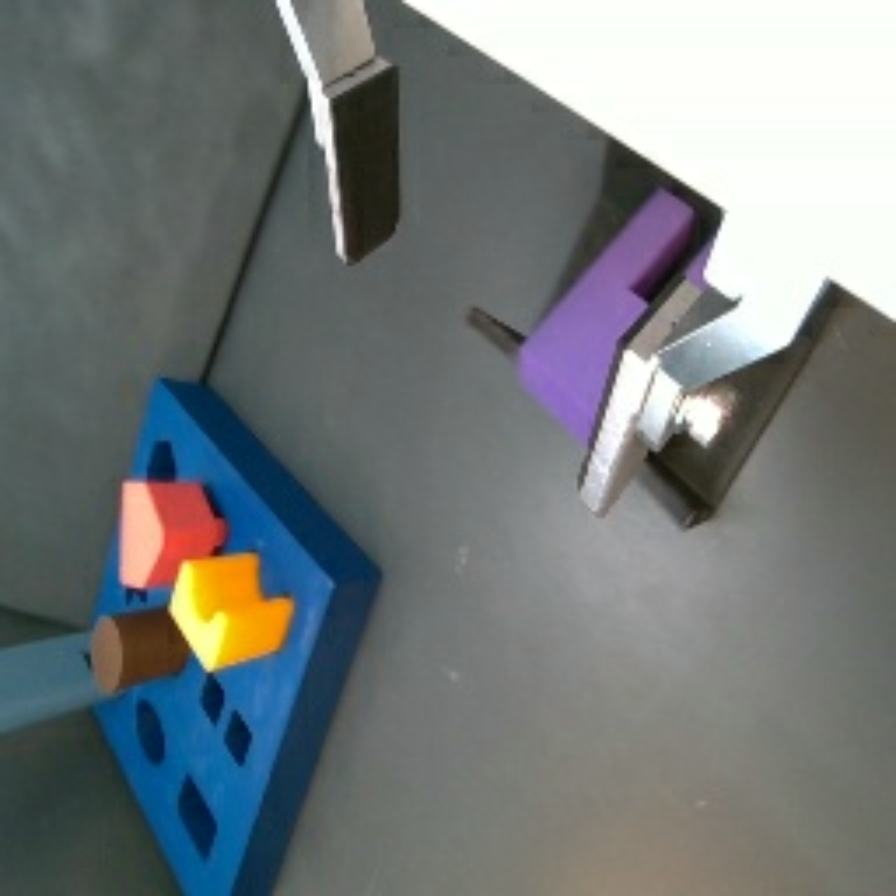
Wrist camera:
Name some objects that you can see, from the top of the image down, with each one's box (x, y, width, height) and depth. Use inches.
purple block: [518, 189, 178, 255], 9.1 in
blue shape sorting board: [94, 382, 284, 514], 15.1 in
red block: [119, 480, 109, 108], 13.7 in
yellow block: [168, 553, 126, 119], 13.4 in
brown cylinder: [91, 609, 98, 84], 14.7 in

